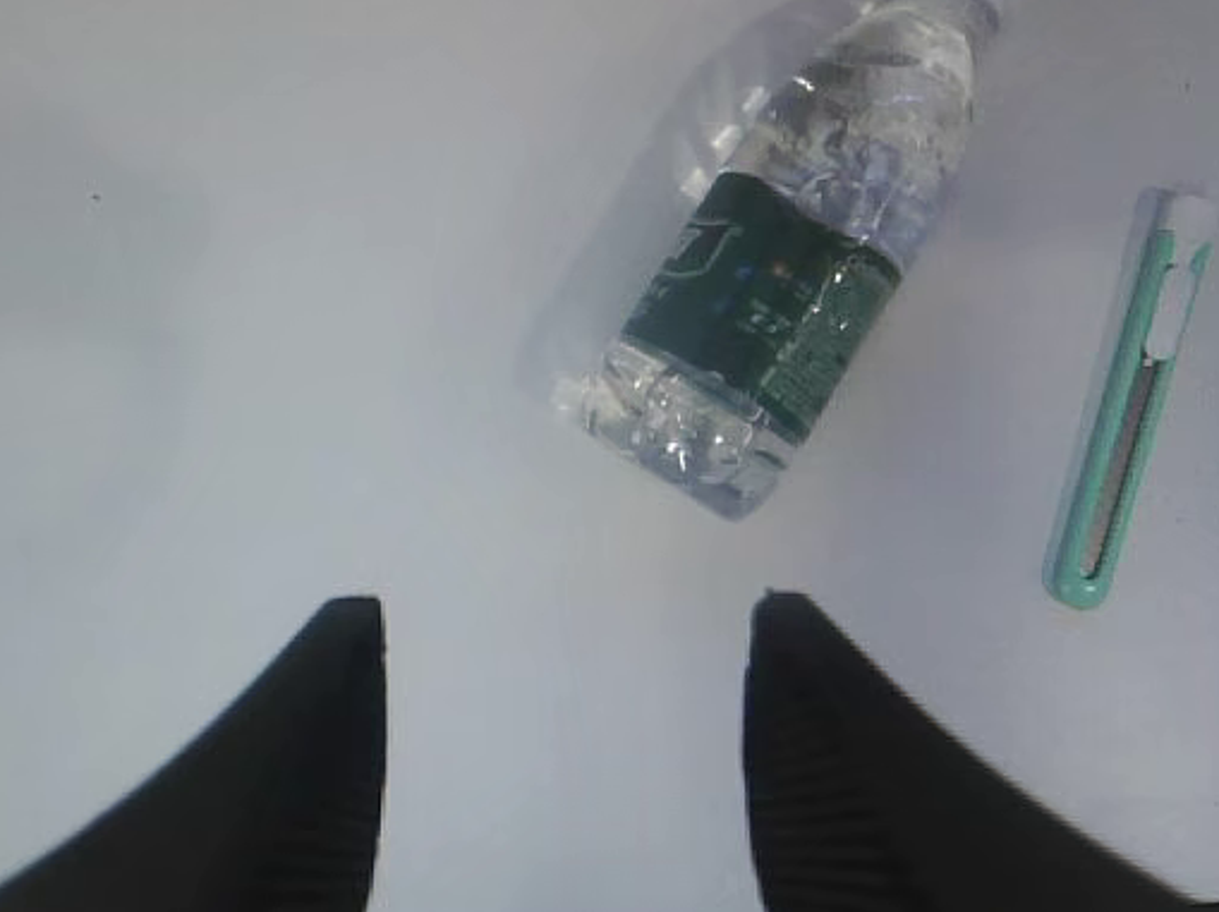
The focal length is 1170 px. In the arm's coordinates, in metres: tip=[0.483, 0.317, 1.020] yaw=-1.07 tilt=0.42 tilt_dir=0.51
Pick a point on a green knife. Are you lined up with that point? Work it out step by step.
Green knife: pixel (1124, 410)
Where the gripper would land: (556, 515)
Error right in the image ≈ 0.170 m
Error up in the image ≈ 0.034 m
Image right, in the arm's axes = (cos(yaw), sin(yaw)) = (cos(-1.07), sin(-1.07)) = (0.480, -0.877)
Image up, in the arm's axes = (-sin(yaw), cos(yaw)) = (0.877, 0.480)
Move = error right × image right + error up × image up = 0.170 × (0.480, -0.877) + 0.034 × (0.877, 0.480) = (0.111, -0.133) m
New position = tip + move = (0.483, 0.317) + (0.111, -0.133) = (0.594, 0.184) m
Length of the move = √(0.111² + (-0.133)²) = 0.173 m
Lined up (within 0.02 m)? 0.173 ≥ 0.02, so no
